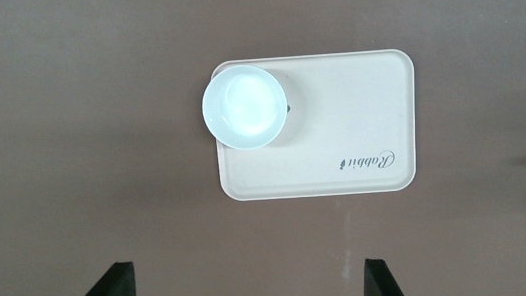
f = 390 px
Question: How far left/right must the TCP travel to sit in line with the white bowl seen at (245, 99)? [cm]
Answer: left by 3.6 centimetres

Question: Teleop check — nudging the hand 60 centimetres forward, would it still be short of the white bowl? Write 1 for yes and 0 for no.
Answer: 0

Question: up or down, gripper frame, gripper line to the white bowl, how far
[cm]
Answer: up by 5.8 centimetres

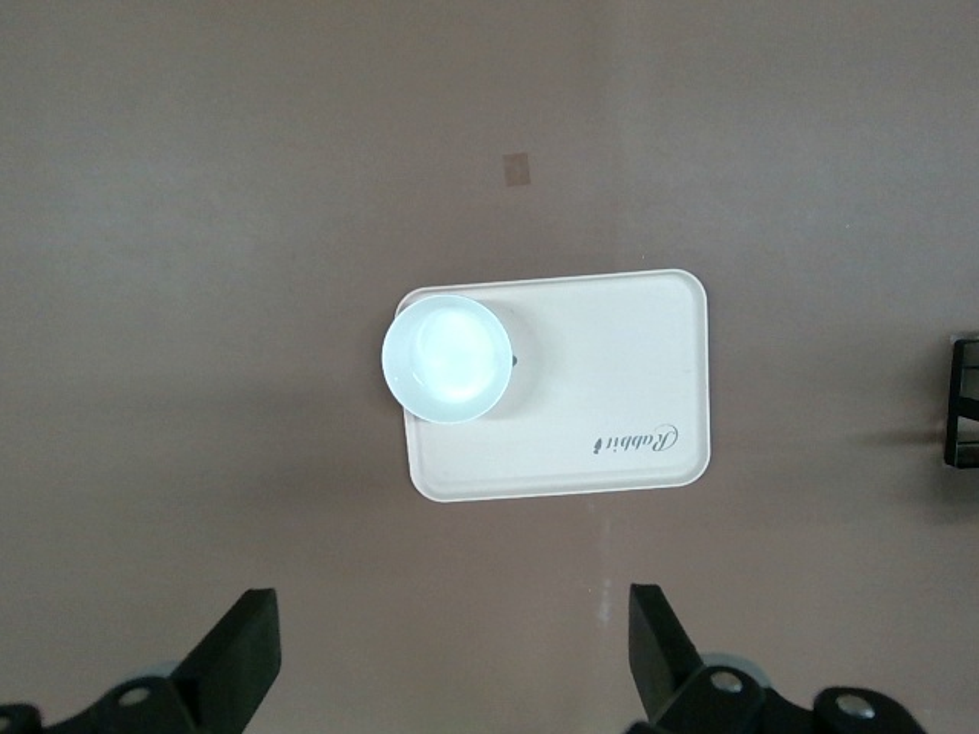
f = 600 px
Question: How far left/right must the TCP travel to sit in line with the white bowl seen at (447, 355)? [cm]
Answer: left by 3.6 centimetres

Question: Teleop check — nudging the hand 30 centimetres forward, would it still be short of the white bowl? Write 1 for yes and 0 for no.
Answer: 1

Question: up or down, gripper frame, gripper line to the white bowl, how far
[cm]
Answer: up by 4.3 centimetres

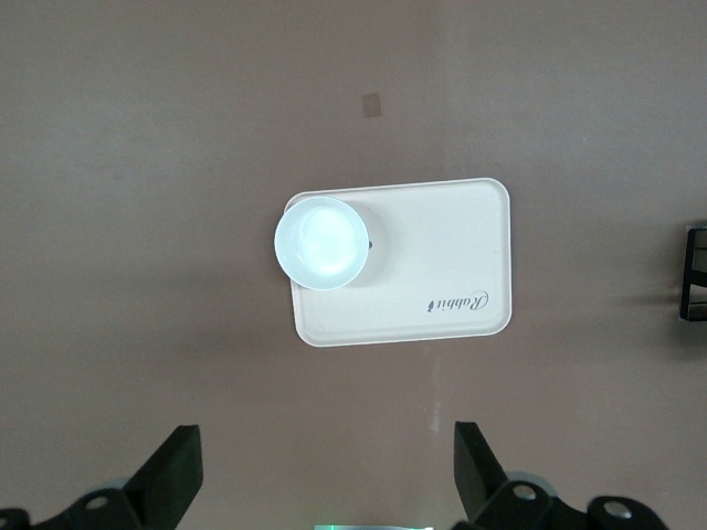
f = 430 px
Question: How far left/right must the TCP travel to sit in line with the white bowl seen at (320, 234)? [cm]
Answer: left by 3.9 centimetres

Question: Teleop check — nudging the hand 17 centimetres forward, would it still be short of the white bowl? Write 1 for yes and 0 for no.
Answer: 1

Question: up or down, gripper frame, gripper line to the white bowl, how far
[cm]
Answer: up by 7.3 centimetres

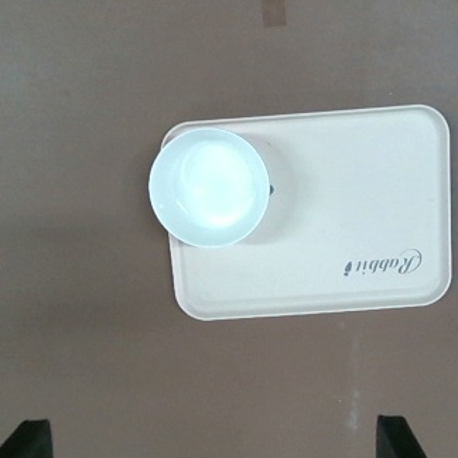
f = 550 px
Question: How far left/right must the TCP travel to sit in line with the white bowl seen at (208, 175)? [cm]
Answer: left by 3.6 centimetres

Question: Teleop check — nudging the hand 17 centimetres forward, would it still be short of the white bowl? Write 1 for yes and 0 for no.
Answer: 1

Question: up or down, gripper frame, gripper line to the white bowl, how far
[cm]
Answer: up by 7.3 centimetres

